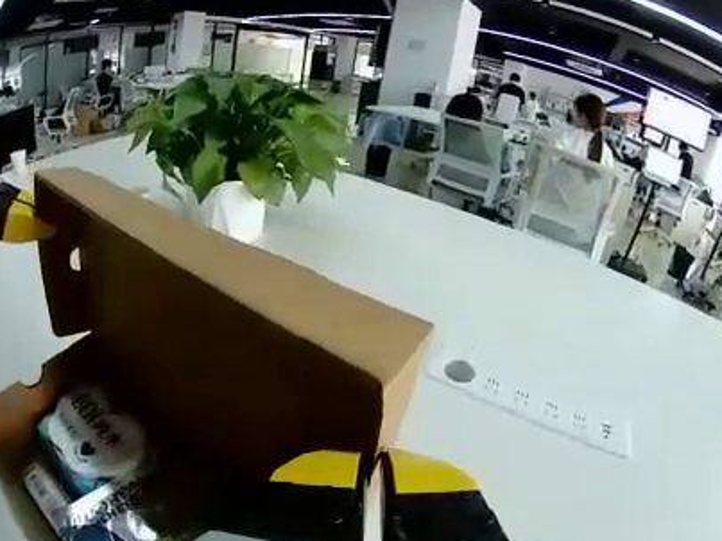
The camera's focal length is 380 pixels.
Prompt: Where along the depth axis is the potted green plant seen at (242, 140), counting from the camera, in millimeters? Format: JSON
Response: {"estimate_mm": 528}

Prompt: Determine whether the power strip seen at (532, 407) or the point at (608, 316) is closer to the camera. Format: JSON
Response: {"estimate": "power strip seen at (532, 407)"}

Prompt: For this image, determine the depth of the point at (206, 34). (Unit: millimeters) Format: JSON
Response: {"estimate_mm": 5315}

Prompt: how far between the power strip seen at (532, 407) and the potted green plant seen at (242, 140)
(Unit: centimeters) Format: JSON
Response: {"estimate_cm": 54.6}

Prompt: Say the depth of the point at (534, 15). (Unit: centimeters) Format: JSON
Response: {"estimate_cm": 442.7}

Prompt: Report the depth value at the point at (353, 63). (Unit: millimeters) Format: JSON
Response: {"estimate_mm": 5622}

